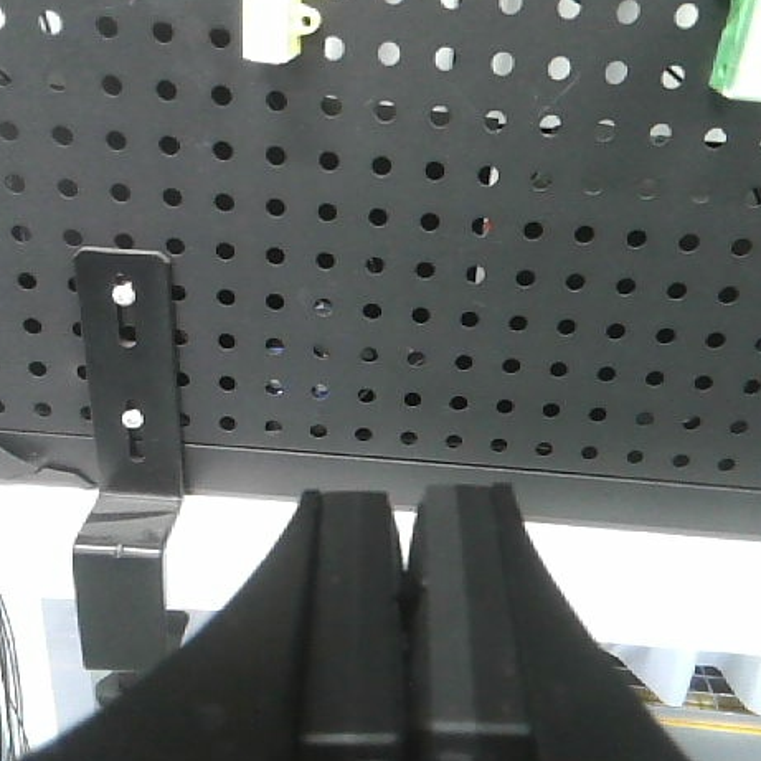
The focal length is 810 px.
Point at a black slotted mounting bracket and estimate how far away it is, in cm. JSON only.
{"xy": [127, 454], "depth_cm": 28.2}
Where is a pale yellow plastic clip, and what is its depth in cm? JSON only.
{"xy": [274, 20], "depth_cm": 21.1}
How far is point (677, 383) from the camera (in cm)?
27.1
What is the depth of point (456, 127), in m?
0.235
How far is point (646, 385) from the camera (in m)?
0.272
